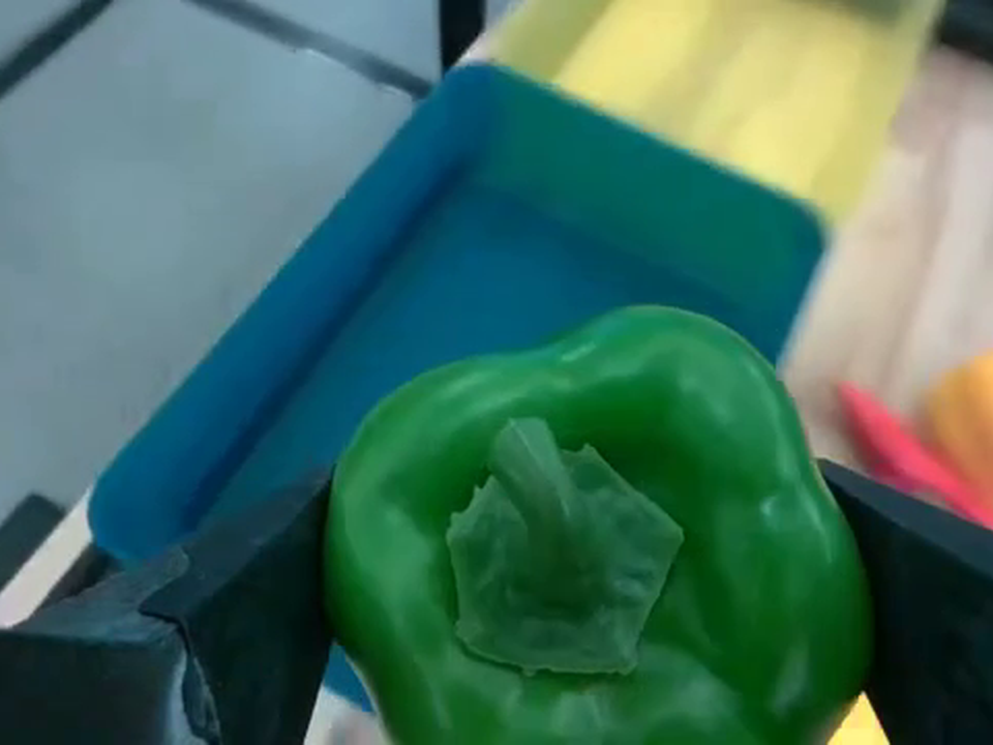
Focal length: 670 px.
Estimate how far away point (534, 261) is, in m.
0.331
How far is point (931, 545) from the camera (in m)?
0.076
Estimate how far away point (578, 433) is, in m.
0.085
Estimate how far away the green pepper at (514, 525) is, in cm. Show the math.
True size: about 6.5 cm
Edges: (327, 525), (845, 525)
Apparent size = 845 - 327 = 518 px
Distance = focal length * true size / apparent size = 670 * 6.5 / 518 = 8.4 cm
